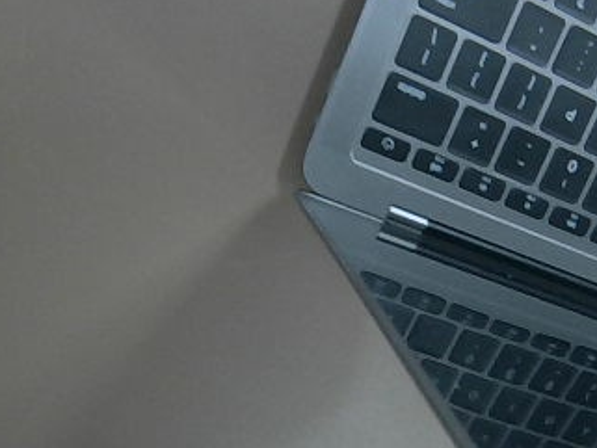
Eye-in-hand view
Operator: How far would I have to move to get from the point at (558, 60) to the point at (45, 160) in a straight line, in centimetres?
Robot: 16.7 cm
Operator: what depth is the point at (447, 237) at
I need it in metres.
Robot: 0.294 m
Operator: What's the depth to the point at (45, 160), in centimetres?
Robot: 26.4 cm
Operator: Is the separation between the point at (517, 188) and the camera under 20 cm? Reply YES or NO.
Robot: NO
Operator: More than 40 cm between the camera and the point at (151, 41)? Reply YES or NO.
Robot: NO
